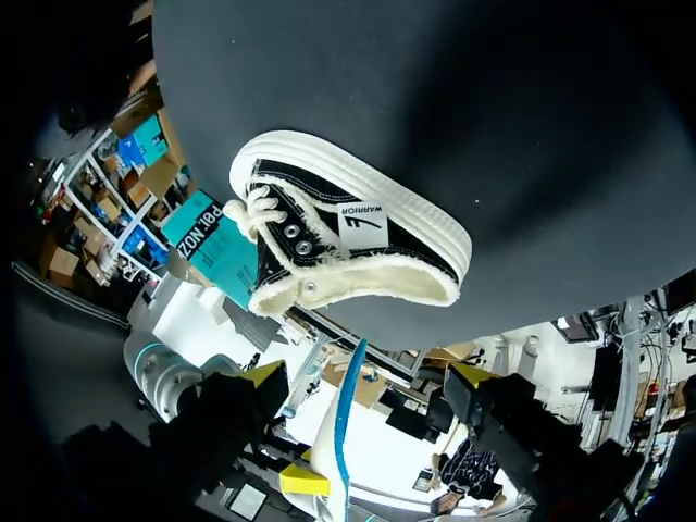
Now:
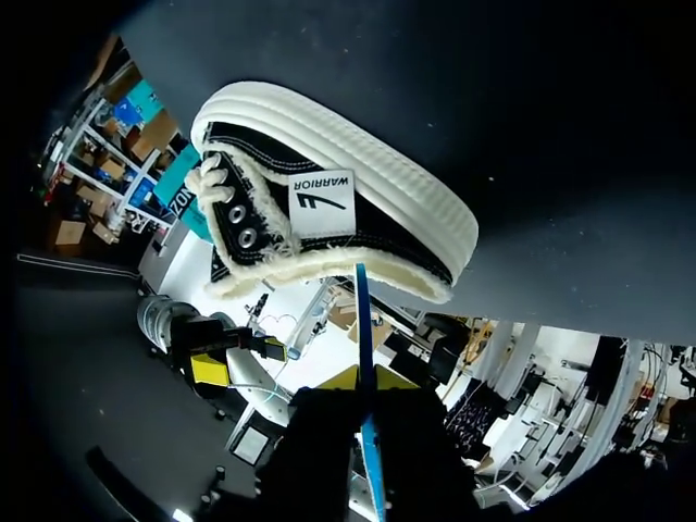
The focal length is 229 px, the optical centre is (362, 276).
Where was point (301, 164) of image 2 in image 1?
[344, 197]
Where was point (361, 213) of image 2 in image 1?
[392, 232]
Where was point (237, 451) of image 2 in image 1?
[233, 507]
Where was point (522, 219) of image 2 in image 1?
[502, 225]
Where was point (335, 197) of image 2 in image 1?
[374, 220]
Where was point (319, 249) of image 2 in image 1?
[364, 255]
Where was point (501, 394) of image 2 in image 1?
hidden
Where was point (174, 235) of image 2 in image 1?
[164, 289]
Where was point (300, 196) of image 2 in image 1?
[347, 218]
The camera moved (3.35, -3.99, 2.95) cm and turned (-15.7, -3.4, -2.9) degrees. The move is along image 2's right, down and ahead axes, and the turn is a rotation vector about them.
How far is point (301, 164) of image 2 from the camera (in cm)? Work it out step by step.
In image 1: (344, 197)
Lens distortion: too large to triangulate
Estimated depth ~ 11.2 cm
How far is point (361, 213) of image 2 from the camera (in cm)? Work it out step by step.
In image 1: (392, 232)
Lens distortion: small
With the camera's turn undone = (392, 232) rotated by (15.7, 3.4, 2.9) degrees = (414, 163)
Parallax in x = 414 - 361 = 53 px
Pixels from centre = 414 - 362 = 52 px
Depth = (focal length * move right - pixels from centre * move ahead) / parallax = (229 * 3.35 - 52 * 2.95) / 53 = (767.15 - 153.4) / 53 = 613.75 / 53 = 11.6 cm
